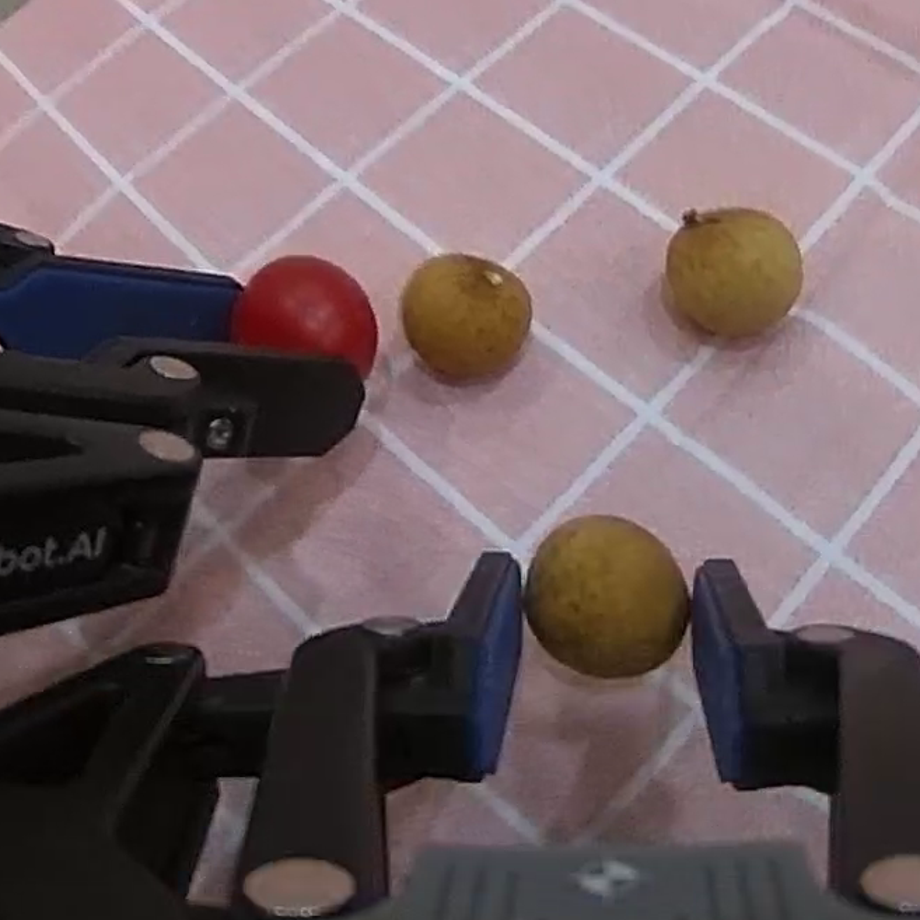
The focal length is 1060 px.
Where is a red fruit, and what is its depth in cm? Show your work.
Location: (294, 305)
Edges: (242, 291), (378, 328)
Size in pixels = sqrt((378 - 242)**2 + (328 - 291)**2) = 141 px
True size ~ 2.8 cm
Depth = focal length * true size / size in pixels = 1060 * 2.8 / 141 = 21.0 cm
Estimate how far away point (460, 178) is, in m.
0.239
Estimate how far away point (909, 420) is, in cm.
20.7
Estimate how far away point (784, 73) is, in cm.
25.1
